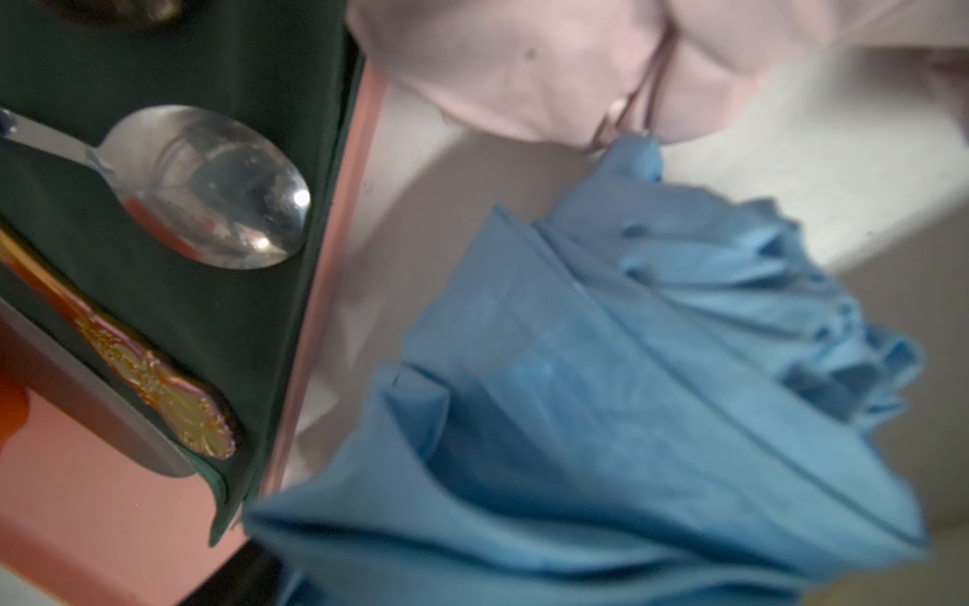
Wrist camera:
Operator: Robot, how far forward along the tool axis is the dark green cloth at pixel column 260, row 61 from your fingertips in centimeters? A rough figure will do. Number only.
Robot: 4
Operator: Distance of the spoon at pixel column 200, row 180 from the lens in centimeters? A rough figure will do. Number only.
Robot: 9
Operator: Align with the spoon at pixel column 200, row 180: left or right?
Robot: left
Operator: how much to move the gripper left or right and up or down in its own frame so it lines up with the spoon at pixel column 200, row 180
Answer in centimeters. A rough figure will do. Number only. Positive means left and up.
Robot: [+7, +7]
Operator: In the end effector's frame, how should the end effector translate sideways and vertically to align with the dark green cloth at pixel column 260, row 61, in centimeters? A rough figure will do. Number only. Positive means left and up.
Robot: [+5, +10]
